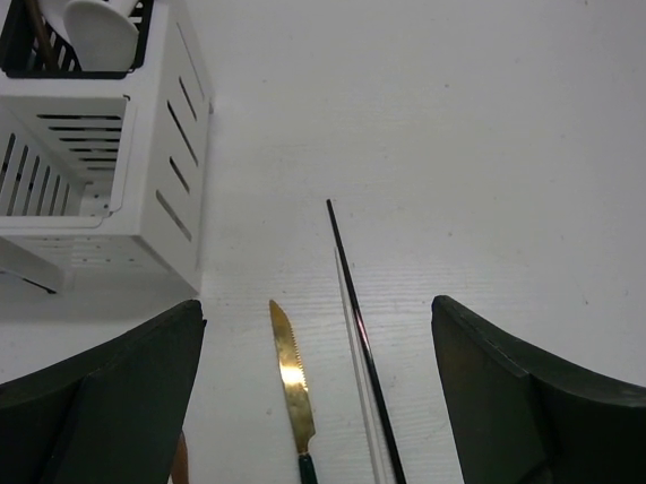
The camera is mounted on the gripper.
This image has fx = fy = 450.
Judging from the image, how far is the spot at pixel (251, 342) from the spot at pixel (234, 470)? In m, please.
=> 0.090 m
Give me the depth of the spot at pixel (569, 15). In m, please.
=> 0.468 m
What's the distance to the spot at pixel (533, 264) from the camera position? In m, please.
=> 0.370 m
Is the spot at pixel (412, 146) more than 0.8 m from where the picture was taken?
=> no
